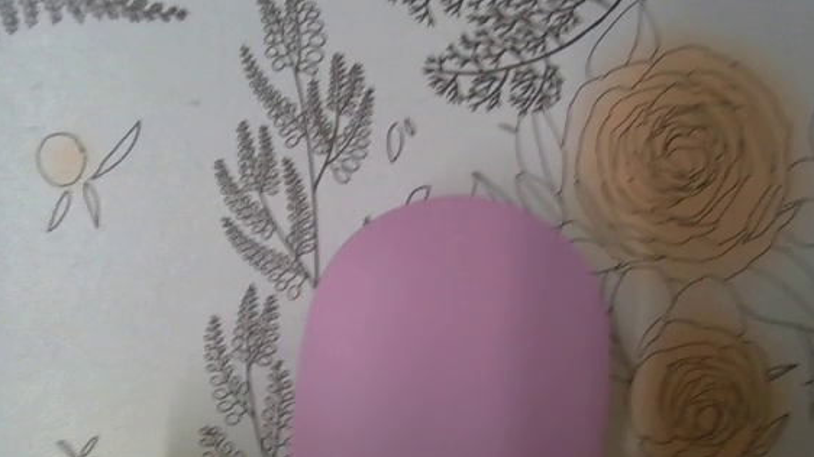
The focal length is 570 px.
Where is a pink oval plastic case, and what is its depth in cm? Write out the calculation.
Position in the image: (446, 420)
Edge pixels: (294, 403), (603, 433)
Span in pixels = sqrt((603 - 294)^2 + (433 - 403)^2) = 310 px
True span: about 4.0 cm
Distance = focal length * true span / span in pixels = 570 * 4.0 / 310 = 7.4 cm
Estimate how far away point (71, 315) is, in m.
0.092
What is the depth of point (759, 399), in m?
0.099
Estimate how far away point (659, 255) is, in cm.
9.7
